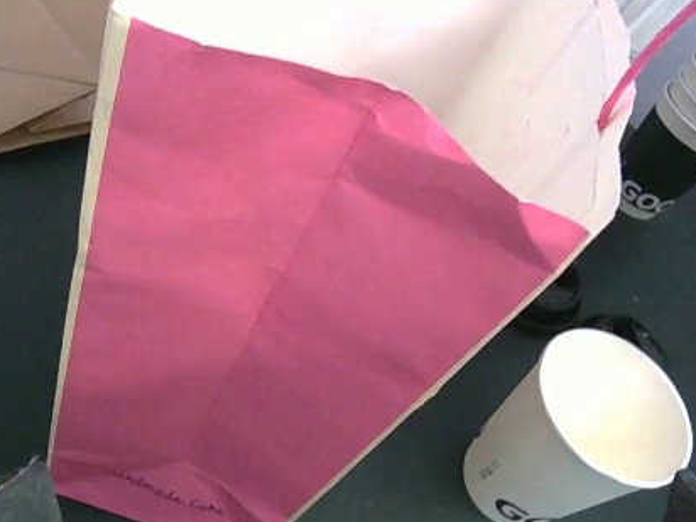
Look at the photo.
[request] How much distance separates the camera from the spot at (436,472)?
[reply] About 15.5 in.
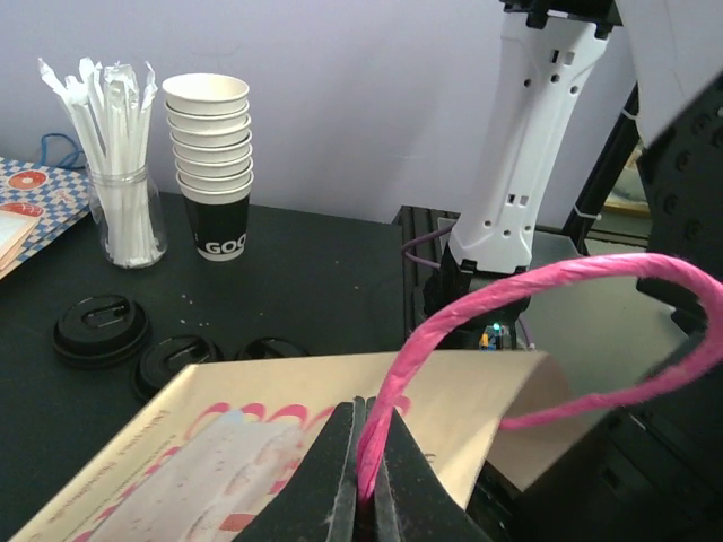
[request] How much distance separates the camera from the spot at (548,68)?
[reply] About 12.1 in.
